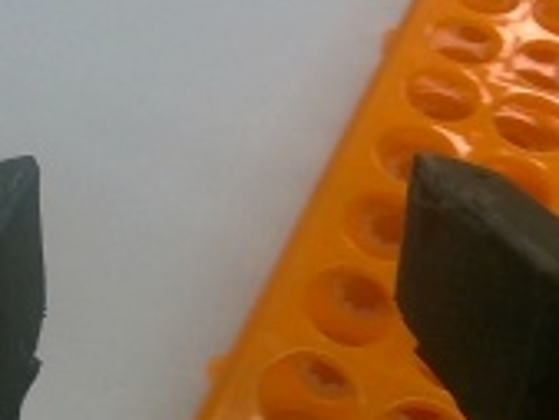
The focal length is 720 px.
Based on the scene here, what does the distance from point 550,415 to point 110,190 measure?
0.550 feet

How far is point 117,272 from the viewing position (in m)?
0.207

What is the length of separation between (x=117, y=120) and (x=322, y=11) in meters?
0.093

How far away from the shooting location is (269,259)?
0.702 feet

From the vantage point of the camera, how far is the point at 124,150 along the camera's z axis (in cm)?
23.4

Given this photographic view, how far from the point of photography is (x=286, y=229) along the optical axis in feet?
0.724

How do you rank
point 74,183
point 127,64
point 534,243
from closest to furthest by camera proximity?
point 534,243 → point 74,183 → point 127,64

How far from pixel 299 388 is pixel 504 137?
8.8 cm

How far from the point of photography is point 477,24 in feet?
0.680

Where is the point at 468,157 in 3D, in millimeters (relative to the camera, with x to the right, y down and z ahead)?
(43, -12, 178)

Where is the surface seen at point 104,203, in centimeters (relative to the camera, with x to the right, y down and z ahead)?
(-5.5, -0.2, 22.1)

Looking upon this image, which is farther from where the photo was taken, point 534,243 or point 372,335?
point 372,335

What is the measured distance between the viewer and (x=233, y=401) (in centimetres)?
13.7

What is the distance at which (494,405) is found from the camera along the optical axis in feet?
0.278

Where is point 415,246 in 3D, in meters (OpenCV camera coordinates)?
(0.018, 0.005, 0.100)

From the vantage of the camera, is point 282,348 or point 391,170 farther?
point 391,170

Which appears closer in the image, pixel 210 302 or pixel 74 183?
pixel 210 302

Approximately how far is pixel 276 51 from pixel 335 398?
15.8 centimetres

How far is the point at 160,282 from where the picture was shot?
20.6cm

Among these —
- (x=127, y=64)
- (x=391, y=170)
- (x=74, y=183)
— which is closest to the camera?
(x=391, y=170)

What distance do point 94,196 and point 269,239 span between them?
2.24 inches

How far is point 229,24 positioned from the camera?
0.274 meters

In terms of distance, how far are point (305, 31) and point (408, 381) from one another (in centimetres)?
16.6
